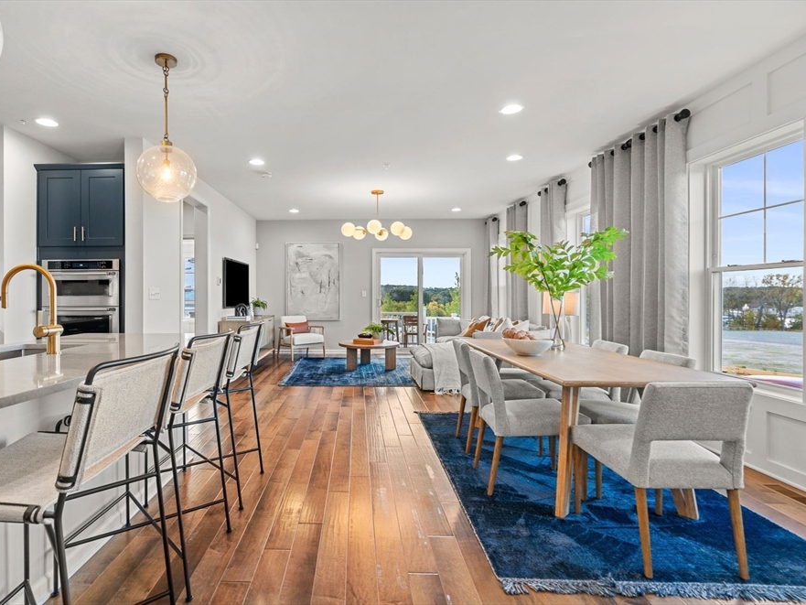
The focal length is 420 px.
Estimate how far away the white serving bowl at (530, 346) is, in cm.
281.6
